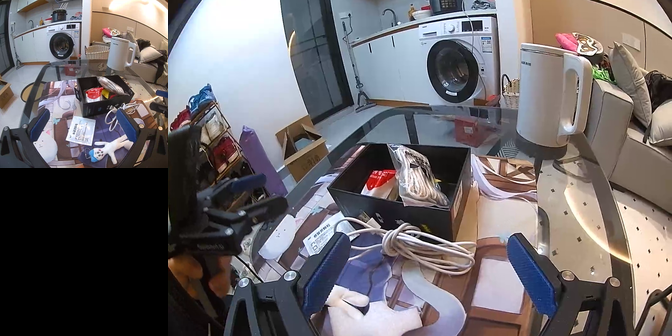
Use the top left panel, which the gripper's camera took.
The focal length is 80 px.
- Give me the range from the camera to the round white cat plush near (45, 146).
- 0.149 m
- Pick the farther one: the red-white packet near (93, 93) or the flat white sachet near (81, 130).
- the red-white packet
- Is it more than 0.2 m from the camera to the printed mat near (60, 98)?
- yes
- depth from camera for the open black box near (104, 107)
- 0.225 m
- Is point (20, 48) farther from the camera than the white electric kettle near (120, 54), or is it the other way around?
- point (20, 48)
